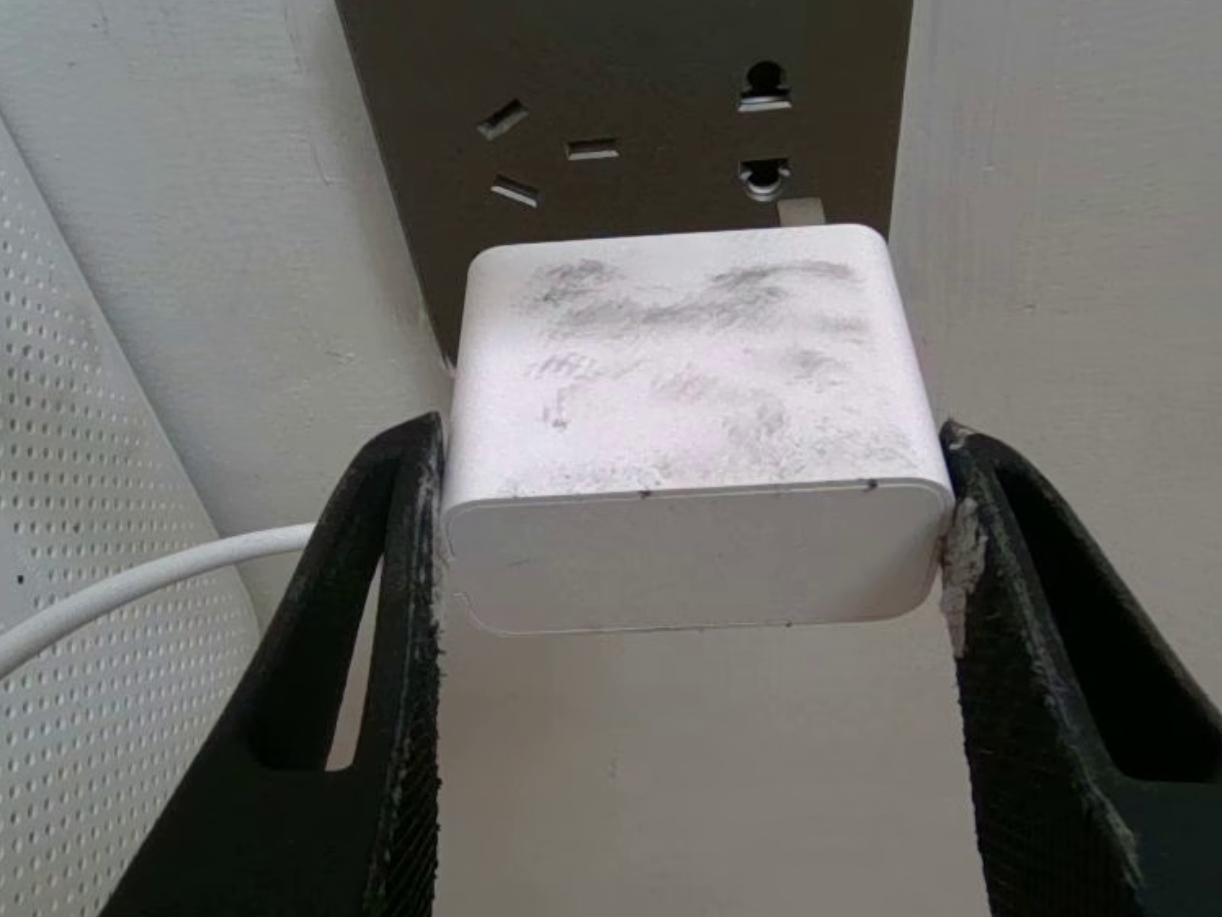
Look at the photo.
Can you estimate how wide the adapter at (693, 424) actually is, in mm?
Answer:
Looks like 54 mm.
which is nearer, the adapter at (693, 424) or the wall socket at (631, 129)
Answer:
It's the adapter.
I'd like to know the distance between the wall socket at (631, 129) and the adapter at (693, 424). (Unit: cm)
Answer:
Roughly 7.5 cm.
